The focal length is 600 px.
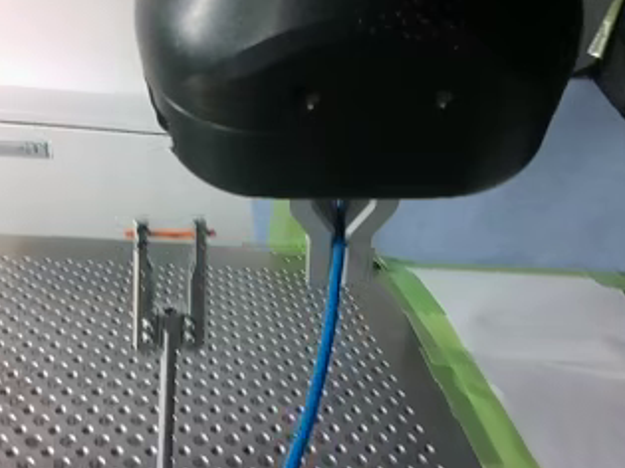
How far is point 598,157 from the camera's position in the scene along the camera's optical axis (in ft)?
3.313

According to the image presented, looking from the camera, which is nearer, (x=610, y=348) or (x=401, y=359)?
(x=401, y=359)

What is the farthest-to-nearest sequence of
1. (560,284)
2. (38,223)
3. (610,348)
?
(38,223), (560,284), (610,348)

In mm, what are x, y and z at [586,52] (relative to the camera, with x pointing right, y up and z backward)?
(496, 329, -1129)

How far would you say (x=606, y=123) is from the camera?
1066mm

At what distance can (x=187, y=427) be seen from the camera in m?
0.390

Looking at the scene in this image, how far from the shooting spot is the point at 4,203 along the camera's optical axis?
1071 mm

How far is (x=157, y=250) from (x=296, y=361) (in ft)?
0.814

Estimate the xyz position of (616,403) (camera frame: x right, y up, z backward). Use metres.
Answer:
(0.249, -0.139, -0.503)

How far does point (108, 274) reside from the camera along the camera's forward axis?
0.585 metres

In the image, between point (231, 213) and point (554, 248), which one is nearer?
point (554, 248)

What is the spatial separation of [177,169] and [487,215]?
55.1 centimetres

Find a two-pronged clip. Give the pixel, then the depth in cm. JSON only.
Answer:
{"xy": [167, 292], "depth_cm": 56.4}

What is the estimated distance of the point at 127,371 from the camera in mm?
437

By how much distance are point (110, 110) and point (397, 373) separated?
0.865 meters

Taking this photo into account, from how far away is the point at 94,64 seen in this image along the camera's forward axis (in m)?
1.269

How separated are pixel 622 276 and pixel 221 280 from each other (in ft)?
1.710

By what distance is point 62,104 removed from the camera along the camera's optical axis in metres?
1.141

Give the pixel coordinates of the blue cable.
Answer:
[322, 351]
